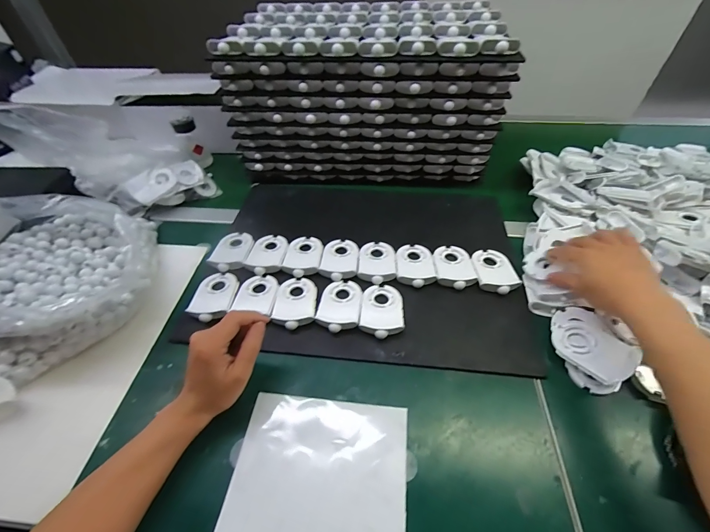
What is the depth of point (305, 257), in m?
0.509
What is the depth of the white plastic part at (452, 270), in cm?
49.6
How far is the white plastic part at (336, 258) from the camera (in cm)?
51.0
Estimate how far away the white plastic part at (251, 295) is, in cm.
47.1
